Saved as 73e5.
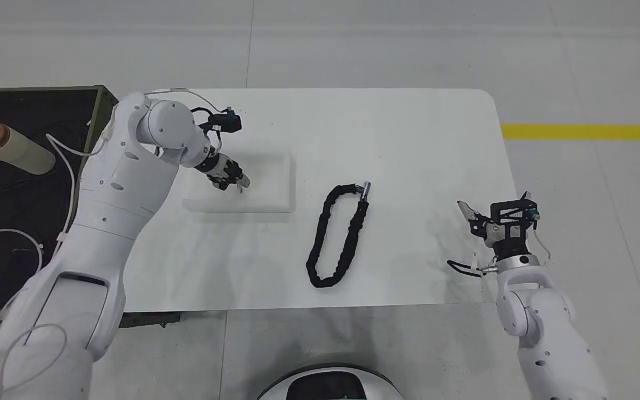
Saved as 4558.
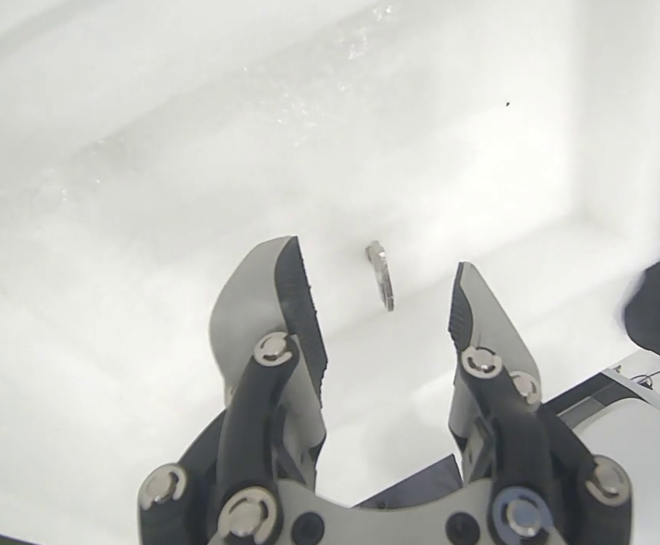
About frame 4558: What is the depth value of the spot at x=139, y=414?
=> Approximately 0.21 m
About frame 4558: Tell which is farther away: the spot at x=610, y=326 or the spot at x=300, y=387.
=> The spot at x=610, y=326
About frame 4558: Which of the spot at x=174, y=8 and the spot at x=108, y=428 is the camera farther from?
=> The spot at x=108, y=428
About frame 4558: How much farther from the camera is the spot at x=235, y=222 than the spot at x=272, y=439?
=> Approximately 0.07 m
